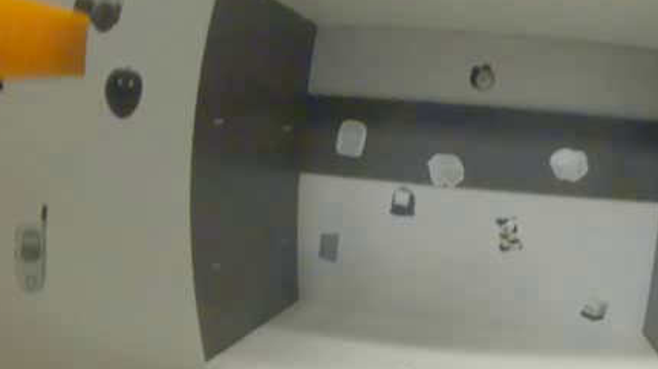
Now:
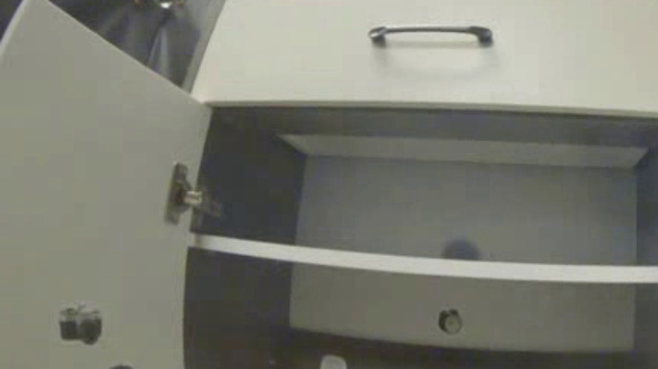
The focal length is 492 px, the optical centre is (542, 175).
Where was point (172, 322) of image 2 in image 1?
[196, 41]
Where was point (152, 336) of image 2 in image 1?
[173, 48]
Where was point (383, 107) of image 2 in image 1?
out of view
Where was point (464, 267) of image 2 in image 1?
out of view
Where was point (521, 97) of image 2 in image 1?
out of view
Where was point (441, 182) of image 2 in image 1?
out of view
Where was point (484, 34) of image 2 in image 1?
out of view
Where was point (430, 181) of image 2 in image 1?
out of view
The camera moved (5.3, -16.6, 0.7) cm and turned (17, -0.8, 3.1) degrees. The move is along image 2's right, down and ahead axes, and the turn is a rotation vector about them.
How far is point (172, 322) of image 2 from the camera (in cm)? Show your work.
Match in image 1: (196, 41)
Lens distortion: too large to triangulate
Depth by eye ≈ 34.7 cm
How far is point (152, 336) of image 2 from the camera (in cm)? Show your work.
Match in image 1: (173, 48)
Lens distortion: too large to triangulate
Depth by eye ≈ 31.3 cm
